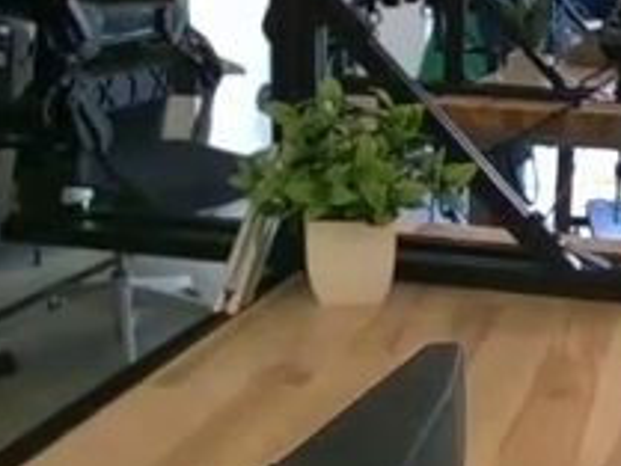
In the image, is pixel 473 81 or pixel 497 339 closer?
pixel 497 339

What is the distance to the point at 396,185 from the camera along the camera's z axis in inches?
27.20

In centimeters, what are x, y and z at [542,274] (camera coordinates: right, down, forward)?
(18.5, 3.3, 75.4)

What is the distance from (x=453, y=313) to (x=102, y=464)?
0.29m

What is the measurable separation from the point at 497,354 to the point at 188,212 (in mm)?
351

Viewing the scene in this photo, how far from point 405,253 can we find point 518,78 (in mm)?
1154

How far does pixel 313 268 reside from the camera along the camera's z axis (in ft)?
2.41

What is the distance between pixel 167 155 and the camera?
0.99 metres

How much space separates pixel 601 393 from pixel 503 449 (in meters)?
0.10

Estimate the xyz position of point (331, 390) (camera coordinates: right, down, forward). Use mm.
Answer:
(15, 97, 608)

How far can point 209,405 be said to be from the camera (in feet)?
1.95

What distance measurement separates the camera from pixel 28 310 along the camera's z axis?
10.431ft

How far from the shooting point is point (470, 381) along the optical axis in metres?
0.61

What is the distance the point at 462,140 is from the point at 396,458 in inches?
27.18

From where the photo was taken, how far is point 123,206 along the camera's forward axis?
3.011ft

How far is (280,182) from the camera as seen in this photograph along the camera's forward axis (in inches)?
28.47

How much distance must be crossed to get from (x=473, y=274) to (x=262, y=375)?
0.722ft

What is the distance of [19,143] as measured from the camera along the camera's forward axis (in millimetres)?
898

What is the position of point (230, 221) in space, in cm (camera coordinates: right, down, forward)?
(-6.4, -1.0, 87.5)
